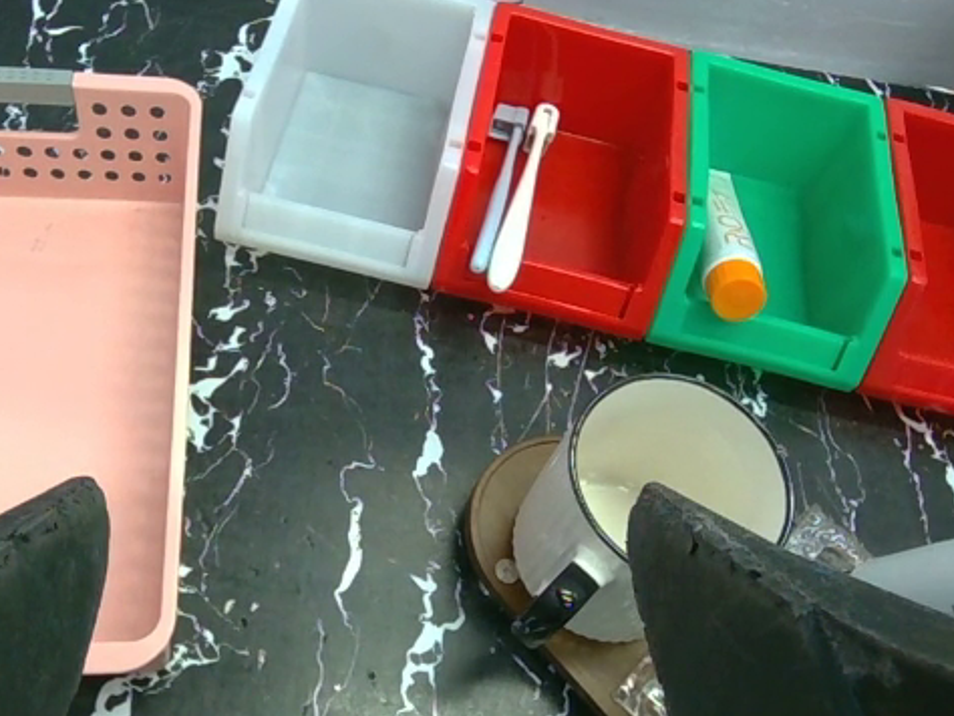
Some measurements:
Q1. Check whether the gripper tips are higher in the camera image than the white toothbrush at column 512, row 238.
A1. No.

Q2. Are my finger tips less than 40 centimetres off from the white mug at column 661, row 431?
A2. Yes.

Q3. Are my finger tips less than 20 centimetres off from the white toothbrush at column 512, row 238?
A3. No.

